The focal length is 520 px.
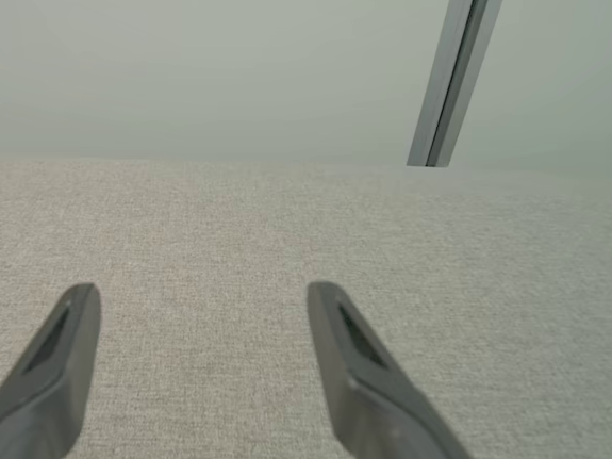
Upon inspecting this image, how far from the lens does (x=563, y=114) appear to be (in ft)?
2.58

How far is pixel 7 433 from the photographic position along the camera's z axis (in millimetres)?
63

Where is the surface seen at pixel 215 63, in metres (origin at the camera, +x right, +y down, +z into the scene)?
(-0.114, -0.208, 0.657)

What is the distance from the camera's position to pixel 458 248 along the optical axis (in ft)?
1.10

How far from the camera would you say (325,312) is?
0.10 m

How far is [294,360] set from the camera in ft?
0.77

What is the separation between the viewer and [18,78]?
618 millimetres

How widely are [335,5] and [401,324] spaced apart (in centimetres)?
49.8

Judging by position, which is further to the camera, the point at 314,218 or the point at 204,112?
the point at 204,112

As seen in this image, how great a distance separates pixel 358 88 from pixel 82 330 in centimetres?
66.5

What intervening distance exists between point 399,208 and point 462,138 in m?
0.45

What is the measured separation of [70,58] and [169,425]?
565 millimetres

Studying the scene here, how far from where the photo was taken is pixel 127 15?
2.002 ft

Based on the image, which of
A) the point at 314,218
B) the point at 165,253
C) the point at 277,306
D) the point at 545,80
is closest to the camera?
the point at 277,306

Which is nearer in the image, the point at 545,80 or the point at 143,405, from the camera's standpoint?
the point at 143,405

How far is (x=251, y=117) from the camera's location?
70.1 cm

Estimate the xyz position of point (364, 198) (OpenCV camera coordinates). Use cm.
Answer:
(4.1, -2.2, 39.4)

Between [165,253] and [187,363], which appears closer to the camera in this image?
[187,363]

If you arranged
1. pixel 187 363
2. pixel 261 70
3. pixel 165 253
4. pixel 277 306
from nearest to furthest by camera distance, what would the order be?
pixel 187 363 → pixel 277 306 → pixel 165 253 → pixel 261 70

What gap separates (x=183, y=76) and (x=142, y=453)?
1.828 ft

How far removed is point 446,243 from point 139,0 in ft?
1.56

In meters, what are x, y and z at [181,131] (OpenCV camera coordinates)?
(-0.167, -0.131, 0.692)

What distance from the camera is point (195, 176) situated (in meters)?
0.41
